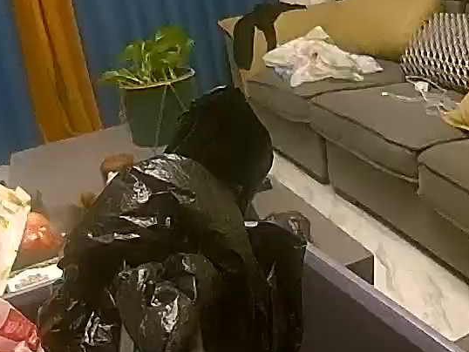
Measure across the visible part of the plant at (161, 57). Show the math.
True span ≈ 22.9 cm
Edges: (111, 82), (192, 42)
Span in pixels = √((192 − 111)² + (82 − 42)²) = 90 px
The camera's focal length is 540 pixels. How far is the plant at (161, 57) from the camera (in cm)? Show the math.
Depth = focal length × true span ÷ span in pixels = 540 × 22.9 ÷ 90 = 137.4 cm
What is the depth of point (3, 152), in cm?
309.7
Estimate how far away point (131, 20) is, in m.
3.040
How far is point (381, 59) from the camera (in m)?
2.206
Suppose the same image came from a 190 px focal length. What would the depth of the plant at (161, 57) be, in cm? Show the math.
Depth = focal length × true span ÷ span in pixels = 190 × 22.9 ÷ 90 = 48.3 cm
